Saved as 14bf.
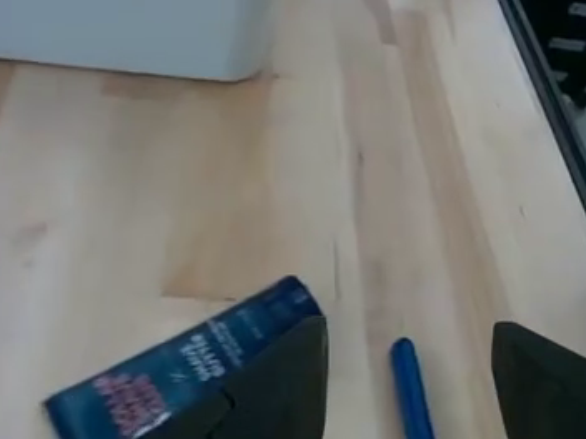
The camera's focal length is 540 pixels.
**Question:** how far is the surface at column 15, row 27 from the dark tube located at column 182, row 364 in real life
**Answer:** around 20.0 cm

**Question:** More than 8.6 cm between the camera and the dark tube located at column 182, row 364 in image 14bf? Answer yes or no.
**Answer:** yes

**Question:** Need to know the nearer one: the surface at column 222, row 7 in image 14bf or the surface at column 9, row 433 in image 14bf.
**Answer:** the surface at column 9, row 433 in image 14bf

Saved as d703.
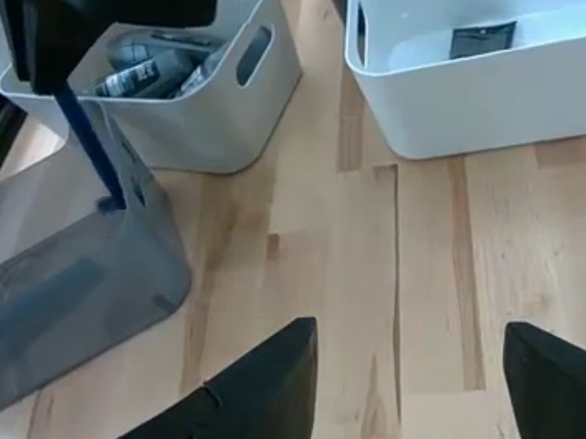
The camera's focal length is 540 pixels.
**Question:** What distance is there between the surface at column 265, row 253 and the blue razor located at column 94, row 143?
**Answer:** around 12.3 cm

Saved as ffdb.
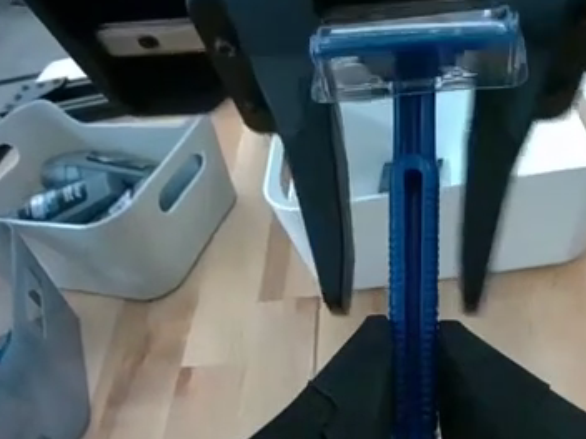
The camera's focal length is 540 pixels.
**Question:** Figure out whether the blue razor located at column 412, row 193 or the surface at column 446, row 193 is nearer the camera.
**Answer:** the blue razor located at column 412, row 193

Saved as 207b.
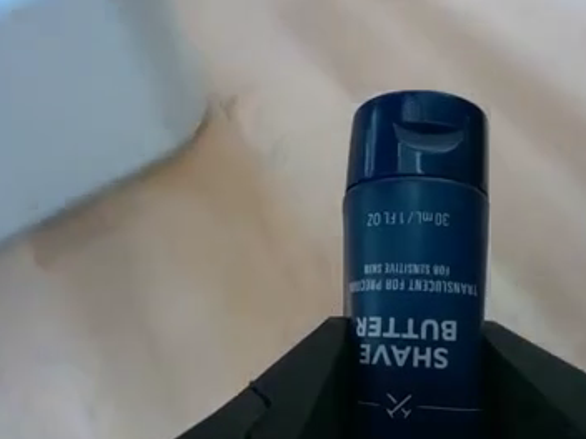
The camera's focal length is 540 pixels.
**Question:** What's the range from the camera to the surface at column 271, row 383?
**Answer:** around 7.6 cm

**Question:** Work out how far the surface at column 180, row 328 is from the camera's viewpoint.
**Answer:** around 18.2 cm

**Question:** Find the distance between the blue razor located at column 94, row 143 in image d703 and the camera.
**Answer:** around 34.7 cm

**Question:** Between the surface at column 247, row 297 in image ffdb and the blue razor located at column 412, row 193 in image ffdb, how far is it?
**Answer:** around 27.3 cm

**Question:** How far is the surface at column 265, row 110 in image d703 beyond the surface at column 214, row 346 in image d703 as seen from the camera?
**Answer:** around 6.8 cm

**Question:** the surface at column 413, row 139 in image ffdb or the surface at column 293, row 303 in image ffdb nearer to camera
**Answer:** the surface at column 413, row 139 in image ffdb

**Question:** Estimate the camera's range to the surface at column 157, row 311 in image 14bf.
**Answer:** around 23.3 cm

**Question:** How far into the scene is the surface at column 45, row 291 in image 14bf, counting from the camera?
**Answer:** around 23.3 cm

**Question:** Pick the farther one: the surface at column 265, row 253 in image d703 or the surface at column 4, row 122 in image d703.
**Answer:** the surface at column 4, row 122 in image d703

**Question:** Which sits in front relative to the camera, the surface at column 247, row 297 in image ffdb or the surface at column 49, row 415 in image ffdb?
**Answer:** the surface at column 49, row 415 in image ffdb

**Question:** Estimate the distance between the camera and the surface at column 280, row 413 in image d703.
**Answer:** around 7.6 cm

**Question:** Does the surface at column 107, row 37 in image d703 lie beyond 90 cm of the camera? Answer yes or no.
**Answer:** no

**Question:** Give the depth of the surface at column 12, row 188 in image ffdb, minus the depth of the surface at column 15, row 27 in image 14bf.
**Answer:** 17.7 cm

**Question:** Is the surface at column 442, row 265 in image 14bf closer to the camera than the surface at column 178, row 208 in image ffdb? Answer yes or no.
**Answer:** yes

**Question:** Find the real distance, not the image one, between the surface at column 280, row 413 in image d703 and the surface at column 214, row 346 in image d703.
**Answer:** around 26.0 cm

